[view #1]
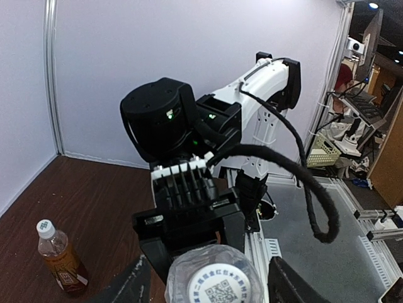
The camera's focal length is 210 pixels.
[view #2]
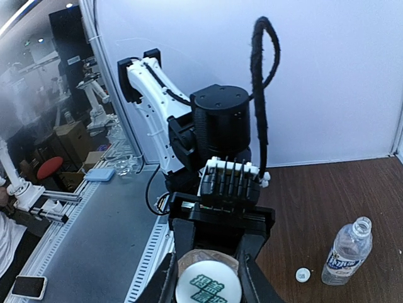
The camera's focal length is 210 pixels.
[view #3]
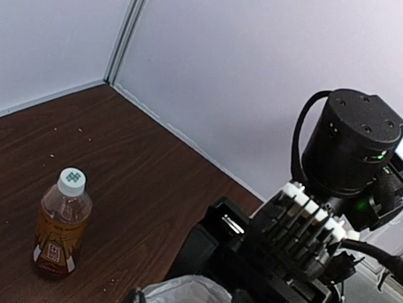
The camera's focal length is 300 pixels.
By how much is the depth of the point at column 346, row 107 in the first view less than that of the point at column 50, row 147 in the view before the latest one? 150.8 centimetres
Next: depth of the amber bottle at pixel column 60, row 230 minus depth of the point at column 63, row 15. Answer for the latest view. roughly -25.9 centimetres
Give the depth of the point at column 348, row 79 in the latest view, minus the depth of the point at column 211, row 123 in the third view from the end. 34.2 centimetres
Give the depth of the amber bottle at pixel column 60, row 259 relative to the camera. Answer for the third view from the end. roughly 27.7 centimetres
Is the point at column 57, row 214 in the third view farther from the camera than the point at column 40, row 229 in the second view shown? no
